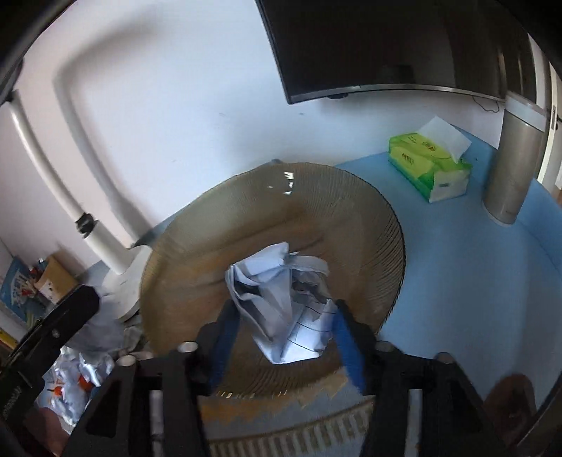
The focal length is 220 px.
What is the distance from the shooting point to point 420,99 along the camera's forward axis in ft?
0.885

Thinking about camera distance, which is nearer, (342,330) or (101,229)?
(342,330)

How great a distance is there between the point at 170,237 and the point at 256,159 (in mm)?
181

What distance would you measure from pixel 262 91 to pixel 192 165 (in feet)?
0.515

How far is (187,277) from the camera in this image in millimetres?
241

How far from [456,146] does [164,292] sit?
42.1 centimetres

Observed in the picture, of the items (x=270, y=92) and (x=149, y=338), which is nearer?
(x=149, y=338)

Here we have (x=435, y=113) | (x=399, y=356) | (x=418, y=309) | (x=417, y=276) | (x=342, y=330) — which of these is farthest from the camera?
(x=435, y=113)

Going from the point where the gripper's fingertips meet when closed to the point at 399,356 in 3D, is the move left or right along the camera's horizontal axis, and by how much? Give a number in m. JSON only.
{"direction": "right", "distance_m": 0.041}

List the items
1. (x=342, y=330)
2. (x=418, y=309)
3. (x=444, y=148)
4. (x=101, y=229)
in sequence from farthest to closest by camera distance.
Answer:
(x=101, y=229)
(x=444, y=148)
(x=418, y=309)
(x=342, y=330)

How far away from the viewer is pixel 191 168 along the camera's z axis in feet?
1.013

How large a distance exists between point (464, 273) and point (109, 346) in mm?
469

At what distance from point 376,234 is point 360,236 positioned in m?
0.020

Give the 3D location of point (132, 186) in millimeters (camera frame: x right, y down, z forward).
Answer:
(-260, -105, 296)

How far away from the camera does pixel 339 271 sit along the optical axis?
20.9 centimetres

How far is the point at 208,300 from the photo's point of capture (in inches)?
8.97

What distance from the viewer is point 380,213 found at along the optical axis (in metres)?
0.185

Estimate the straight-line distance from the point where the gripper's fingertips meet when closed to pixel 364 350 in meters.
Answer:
0.066

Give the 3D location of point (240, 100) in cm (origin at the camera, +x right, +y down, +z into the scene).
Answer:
(-6.0, -20.7, 25.0)

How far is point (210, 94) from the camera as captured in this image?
0.233 metres

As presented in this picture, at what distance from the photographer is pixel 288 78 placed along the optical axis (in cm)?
17.2

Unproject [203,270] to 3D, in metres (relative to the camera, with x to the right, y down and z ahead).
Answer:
(-0.098, 0.029, 0.253)

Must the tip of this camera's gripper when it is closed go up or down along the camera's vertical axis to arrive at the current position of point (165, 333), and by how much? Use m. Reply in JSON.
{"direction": "down", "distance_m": 0.045}

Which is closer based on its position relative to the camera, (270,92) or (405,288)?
(405,288)

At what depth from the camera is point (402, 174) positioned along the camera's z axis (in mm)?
310

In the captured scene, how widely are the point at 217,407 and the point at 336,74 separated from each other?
35.3 cm

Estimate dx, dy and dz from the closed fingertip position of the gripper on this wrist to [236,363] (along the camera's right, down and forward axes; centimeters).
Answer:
(-4.1, 6.3, 3.3)
